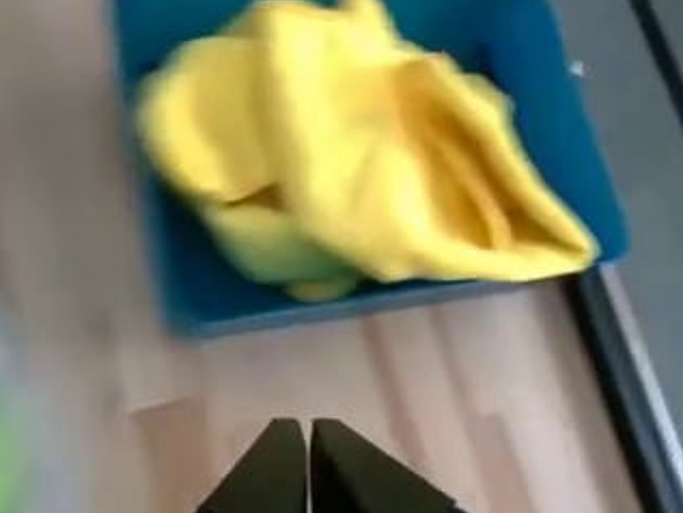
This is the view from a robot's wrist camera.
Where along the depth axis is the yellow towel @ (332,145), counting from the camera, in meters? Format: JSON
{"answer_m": 0.335}
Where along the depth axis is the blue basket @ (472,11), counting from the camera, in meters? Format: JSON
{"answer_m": 0.433}
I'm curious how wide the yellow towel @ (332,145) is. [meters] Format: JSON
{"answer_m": 0.152}
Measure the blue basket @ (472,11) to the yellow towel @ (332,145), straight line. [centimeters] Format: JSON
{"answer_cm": 17.7}
